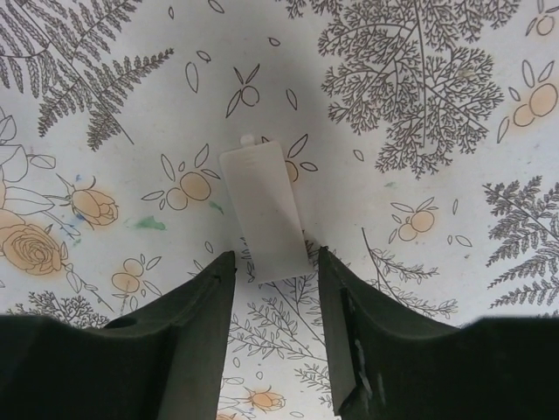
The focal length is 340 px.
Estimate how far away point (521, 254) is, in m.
0.150
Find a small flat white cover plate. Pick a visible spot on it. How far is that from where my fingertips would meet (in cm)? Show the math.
Where the fingertips would meet: at (276, 258), depth ≈ 14.9 cm
Small flat white cover plate: at (264, 213), depth ≈ 14.1 cm
Forward = object depth − fingertip depth = 14.1 − 14.9 = -0.8 cm
Right of the fingertips ≈ -0.5 cm
Down from the fingertips ≈ -1.9 cm
Straight-line distance = √(forward² + right² + down²) = √((-0.8)² + (-0.5)² + (-1.9)²) = 2.1 cm
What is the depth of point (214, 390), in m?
0.101
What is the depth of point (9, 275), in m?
0.157
